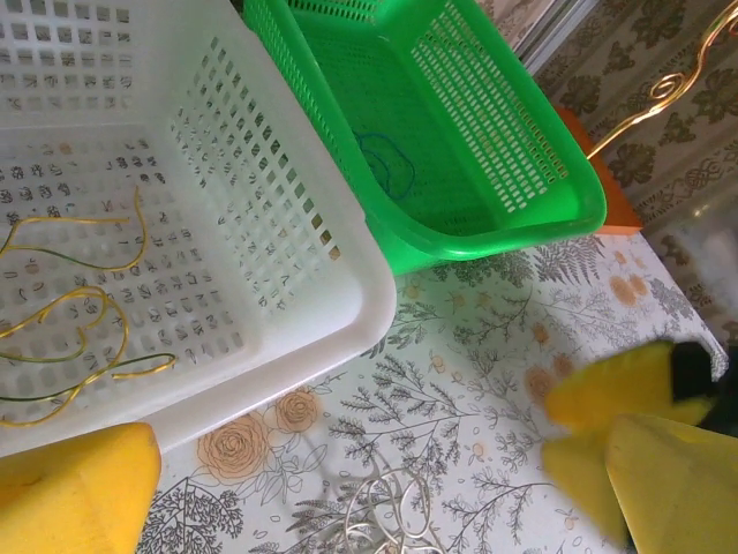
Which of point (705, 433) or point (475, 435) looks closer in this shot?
point (705, 433)

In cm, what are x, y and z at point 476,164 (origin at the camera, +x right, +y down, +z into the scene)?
(11.1, -12.2, 48.2)

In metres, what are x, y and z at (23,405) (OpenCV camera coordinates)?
(-0.169, 0.062, 0.214)

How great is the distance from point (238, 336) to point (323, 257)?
0.280 ft

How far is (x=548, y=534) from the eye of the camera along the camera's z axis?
316mm

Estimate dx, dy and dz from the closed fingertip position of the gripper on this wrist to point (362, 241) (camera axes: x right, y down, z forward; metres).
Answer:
(-0.007, -0.052, 0.134)

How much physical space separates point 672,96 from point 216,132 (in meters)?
0.51

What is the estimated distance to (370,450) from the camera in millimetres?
286

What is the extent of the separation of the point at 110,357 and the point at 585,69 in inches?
30.10

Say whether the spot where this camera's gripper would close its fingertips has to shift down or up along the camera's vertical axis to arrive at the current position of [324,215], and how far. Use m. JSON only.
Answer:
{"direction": "up", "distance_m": 0.067}

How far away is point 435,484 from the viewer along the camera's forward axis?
0.29 m

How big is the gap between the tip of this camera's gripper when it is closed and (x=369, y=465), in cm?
20.5

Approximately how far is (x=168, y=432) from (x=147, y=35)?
9.99 inches

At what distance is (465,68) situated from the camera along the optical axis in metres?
0.48

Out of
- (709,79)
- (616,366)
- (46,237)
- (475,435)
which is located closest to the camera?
(616,366)

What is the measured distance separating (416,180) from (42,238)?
304 millimetres

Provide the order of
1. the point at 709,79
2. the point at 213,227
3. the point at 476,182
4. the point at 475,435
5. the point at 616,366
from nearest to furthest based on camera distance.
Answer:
the point at 616,366
the point at 213,227
the point at 475,435
the point at 476,182
the point at 709,79

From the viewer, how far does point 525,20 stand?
70.5cm

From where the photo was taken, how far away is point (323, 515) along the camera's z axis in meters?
0.25

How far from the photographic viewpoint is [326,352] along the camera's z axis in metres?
0.19

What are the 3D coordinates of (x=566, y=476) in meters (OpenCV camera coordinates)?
(0.074, 0.075, 0.169)

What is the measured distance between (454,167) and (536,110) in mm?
96

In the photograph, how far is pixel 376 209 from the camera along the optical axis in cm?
26.3

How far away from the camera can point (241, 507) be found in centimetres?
23.8

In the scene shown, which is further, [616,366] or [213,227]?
[213,227]

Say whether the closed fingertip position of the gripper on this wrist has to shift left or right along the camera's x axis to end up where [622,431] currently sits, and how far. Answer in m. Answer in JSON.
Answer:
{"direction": "right", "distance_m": 0.048}

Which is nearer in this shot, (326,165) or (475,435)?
(326,165)
